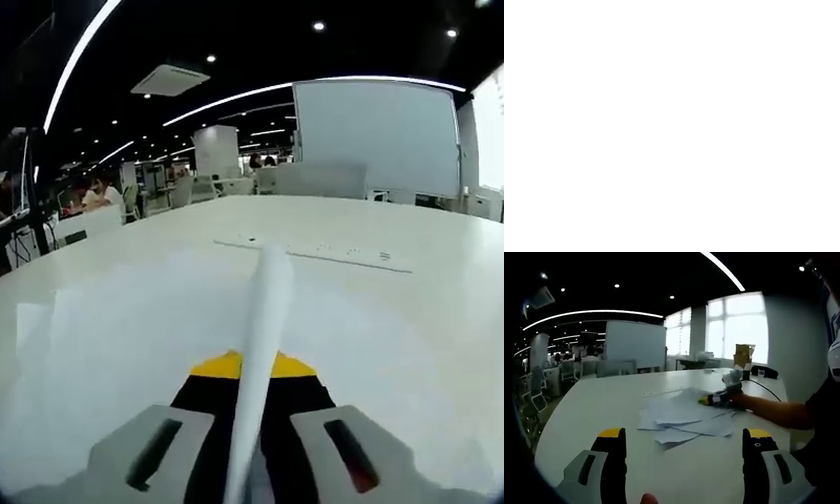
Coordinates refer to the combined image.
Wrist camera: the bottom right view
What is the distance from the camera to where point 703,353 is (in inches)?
103.22

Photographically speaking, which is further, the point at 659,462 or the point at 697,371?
the point at 697,371

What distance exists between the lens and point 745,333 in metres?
2.038

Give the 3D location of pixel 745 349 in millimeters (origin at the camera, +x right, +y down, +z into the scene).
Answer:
(925, -423, 1385)

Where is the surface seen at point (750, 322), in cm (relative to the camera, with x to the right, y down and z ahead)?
(153.0, -123.3, 186.4)

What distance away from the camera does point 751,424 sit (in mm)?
286

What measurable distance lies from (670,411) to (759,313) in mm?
2611

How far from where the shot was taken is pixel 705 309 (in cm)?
274.4

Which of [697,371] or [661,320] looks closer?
[697,371]

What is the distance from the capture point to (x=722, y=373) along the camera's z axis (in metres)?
1.330

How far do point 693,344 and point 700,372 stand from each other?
2221mm

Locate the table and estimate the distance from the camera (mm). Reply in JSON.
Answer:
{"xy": [598, 404], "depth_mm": 356}

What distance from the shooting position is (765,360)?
5.823ft

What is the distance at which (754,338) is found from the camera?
6.221 ft

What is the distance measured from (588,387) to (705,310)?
10.840 ft

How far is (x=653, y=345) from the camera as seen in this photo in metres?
1.453

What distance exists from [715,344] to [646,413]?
276.5cm

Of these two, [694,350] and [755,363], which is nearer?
[755,363]
